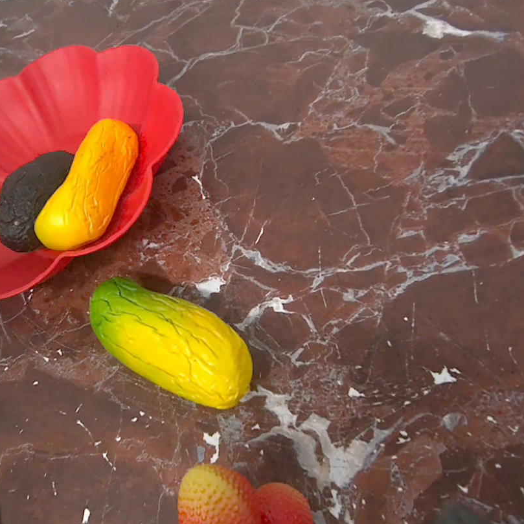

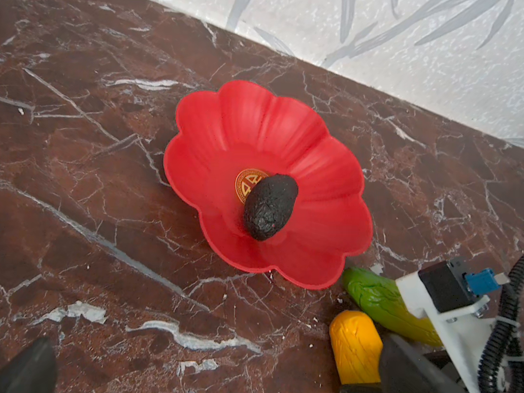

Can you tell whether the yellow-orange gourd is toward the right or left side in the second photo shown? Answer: right
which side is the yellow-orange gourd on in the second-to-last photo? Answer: left
